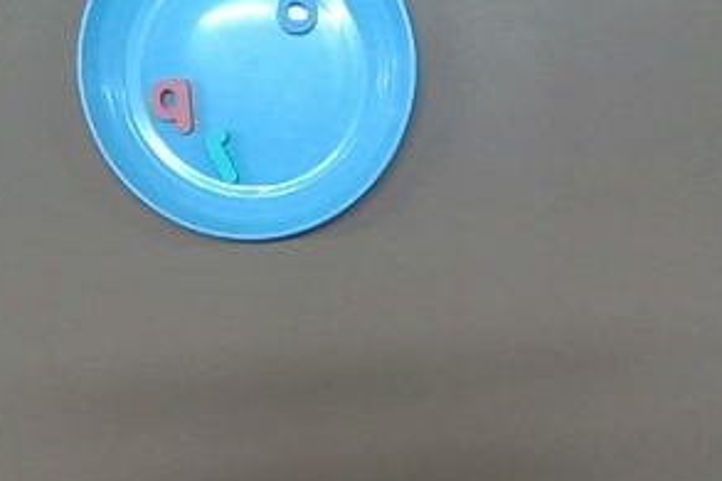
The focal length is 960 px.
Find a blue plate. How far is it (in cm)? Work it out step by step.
Pixel: (247, 38)
Endpoints: (77, 65), (415, 65)
Size in pixels = 415 - 77 = 338 px
Actual size ~ 19.8 cm
Depth = focal length * actual size / size in pixels = 960 * 19.8 / 338 = 56.2 cm
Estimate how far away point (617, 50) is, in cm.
57.2
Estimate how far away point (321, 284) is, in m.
0.60
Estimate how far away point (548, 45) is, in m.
0.57
